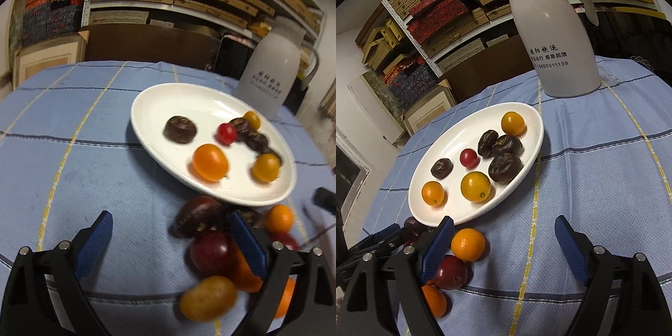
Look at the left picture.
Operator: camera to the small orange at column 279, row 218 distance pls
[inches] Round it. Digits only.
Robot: 5
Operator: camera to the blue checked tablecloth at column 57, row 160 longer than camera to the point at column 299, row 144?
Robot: Nope.
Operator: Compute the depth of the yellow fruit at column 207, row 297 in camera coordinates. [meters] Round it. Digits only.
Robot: 0.07
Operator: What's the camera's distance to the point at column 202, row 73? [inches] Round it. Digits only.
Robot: 19
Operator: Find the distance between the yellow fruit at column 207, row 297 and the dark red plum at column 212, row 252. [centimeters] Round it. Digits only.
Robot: 3
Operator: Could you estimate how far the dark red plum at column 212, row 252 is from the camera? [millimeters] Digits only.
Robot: 99
